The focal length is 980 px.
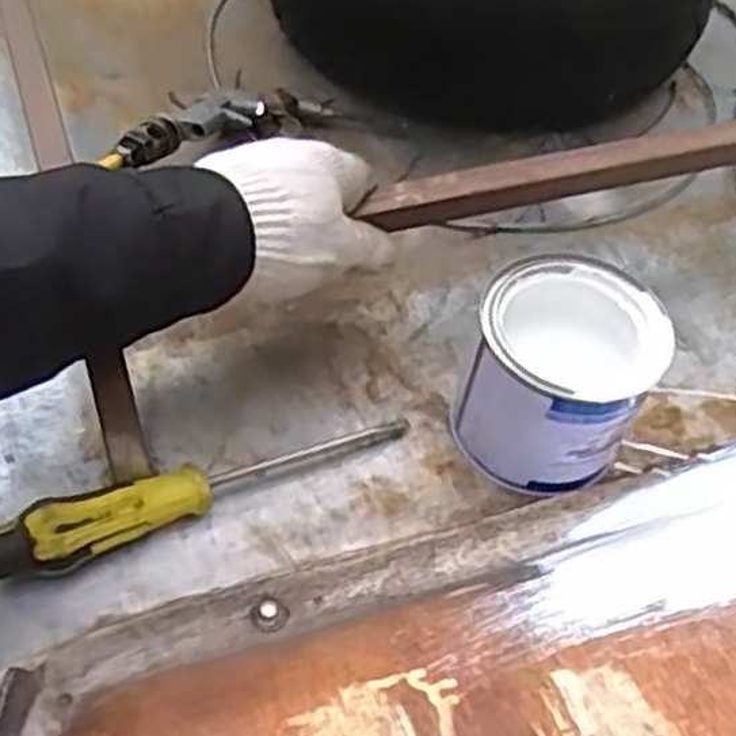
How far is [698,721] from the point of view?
400 millimetres

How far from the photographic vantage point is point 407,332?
0.588m

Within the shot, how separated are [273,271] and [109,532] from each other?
14.6 cm

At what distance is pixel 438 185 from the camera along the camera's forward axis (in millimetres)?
545

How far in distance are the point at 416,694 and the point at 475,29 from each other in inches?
15.50

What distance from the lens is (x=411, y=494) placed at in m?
0.523

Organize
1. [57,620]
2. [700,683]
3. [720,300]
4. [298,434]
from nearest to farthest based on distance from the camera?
[700,683]
[57,620]
[298,434]
[720,300]

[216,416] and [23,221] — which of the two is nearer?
[23,221]

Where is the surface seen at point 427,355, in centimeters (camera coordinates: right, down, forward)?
(3.4, -0.7, 57.9)

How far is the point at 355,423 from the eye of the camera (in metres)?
0.543

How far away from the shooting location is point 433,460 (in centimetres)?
53.7

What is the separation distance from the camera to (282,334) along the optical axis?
1.900ft

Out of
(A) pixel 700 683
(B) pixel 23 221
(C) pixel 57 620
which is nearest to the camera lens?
(B) pixel 23 221

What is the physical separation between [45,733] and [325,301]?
0.946 ft

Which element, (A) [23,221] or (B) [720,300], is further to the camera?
(B) [720,300]

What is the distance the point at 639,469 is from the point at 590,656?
0.153m

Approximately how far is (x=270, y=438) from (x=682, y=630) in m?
0.222

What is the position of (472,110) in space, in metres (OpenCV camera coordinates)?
(0.069, -0.173, 0.662)

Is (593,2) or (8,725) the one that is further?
(593,2)

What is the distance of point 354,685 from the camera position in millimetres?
402

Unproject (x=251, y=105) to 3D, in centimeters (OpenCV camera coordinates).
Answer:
(-7.9, -17.8, 65.3)

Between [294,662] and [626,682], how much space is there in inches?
5.27

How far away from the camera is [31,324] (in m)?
0.366
